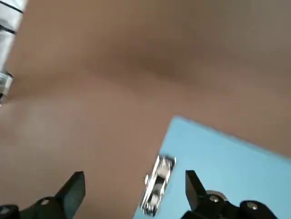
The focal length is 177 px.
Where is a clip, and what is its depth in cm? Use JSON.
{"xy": [156, 182], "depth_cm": 28.0}
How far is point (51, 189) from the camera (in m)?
0.329
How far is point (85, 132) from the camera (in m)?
0.315
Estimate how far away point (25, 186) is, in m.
0.344
